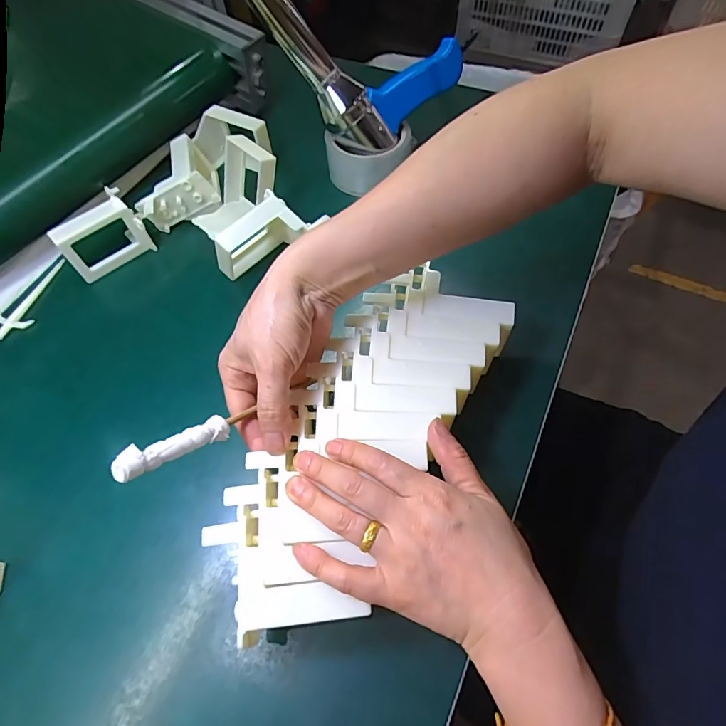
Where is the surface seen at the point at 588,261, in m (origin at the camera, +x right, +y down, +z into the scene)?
(0.211, -0.095, 0.423)

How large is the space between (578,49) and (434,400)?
176.4 centimetres

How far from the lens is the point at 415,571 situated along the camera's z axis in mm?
246

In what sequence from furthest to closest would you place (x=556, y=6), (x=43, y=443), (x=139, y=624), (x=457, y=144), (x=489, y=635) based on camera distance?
(x=556, y=6), (x=43, y=443), (x=139, y=624), (x=457, y=144), (x=489, y=635)

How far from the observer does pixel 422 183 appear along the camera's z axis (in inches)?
10.90

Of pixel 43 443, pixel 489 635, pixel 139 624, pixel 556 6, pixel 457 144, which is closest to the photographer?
pixel 489 635

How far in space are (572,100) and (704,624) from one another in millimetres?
270

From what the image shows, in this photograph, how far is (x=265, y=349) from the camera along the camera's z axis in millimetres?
284

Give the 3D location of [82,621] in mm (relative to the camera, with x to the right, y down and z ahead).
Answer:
(-191, 176, 309)

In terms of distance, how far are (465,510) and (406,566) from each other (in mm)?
45

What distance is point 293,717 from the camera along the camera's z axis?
0.896 ft

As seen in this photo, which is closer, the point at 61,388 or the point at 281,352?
the point at 281,352

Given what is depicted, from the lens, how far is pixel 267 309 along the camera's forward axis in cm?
28.7

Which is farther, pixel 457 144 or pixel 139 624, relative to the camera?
pixel 139 624

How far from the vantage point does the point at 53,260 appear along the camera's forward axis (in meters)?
0.463

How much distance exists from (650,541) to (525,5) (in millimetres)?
1796

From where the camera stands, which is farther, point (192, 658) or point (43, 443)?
point (43, 443)

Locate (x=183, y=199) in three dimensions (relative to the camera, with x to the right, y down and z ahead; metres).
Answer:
(-0.187, -0.171, 0.474)

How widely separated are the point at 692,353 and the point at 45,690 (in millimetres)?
1557

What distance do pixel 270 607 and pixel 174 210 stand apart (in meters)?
0.403

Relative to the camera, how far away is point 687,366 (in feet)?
4.236

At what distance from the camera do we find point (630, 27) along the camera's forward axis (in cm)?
148.4

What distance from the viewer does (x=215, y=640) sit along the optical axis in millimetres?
296
